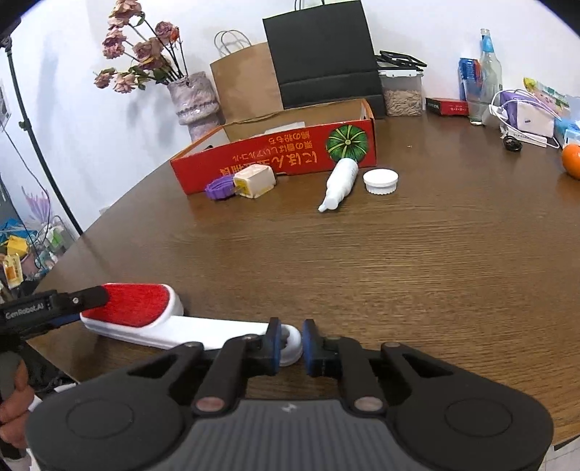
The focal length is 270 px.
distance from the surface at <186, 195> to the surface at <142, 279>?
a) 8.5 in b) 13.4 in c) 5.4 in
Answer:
a
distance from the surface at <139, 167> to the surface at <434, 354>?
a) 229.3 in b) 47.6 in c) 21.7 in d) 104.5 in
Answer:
b
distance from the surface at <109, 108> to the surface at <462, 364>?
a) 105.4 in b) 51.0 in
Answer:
b
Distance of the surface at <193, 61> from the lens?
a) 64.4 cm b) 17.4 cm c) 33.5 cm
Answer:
a
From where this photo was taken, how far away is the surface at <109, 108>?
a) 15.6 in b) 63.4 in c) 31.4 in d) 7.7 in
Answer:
c
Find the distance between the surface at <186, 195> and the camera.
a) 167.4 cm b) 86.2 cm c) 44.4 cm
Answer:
c
